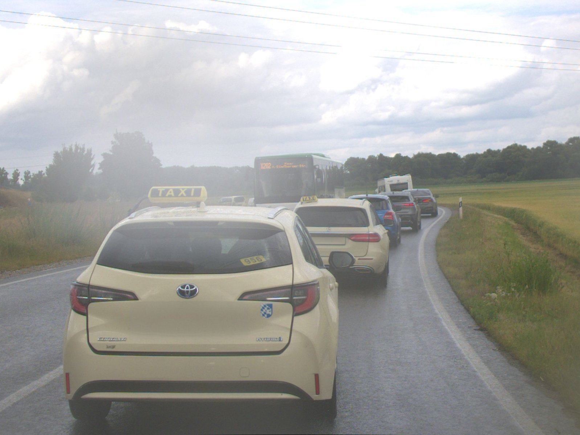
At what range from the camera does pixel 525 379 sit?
10196 mm

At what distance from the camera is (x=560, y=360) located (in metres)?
10.5

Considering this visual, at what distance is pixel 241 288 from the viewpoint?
7.19 metres

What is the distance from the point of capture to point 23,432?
7971mm

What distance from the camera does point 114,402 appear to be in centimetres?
716

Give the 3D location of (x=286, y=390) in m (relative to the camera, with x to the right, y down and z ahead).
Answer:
(-0.02, 0.99, 7.15)

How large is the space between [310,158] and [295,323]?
144 feet

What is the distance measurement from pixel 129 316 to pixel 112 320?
0.11 m

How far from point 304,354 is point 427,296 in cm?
1161

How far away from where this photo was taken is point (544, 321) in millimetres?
14194

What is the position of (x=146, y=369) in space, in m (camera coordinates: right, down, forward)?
(-0.82, 0.87, 7.12)

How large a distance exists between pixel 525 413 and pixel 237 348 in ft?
8.33

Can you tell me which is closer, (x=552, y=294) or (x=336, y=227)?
(x=552, y=294)

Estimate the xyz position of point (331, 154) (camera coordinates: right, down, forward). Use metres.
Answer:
(1.86, -2.82, 55.63)

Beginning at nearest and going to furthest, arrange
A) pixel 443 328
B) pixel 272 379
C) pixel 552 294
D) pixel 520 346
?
pixel 272 379 < pixel 520 346 < pixel 443 328 < pixel 552 294

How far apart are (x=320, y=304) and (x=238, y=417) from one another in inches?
42.0

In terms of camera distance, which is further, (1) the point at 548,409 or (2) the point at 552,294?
(2) the point at 552,294

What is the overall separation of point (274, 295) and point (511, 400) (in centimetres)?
288

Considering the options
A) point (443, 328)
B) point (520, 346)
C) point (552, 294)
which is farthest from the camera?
point (552, 294)

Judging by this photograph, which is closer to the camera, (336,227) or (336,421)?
(336,421)

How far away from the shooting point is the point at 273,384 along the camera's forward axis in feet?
23.3

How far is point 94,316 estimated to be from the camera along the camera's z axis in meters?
7.24

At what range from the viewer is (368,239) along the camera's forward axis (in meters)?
19.6
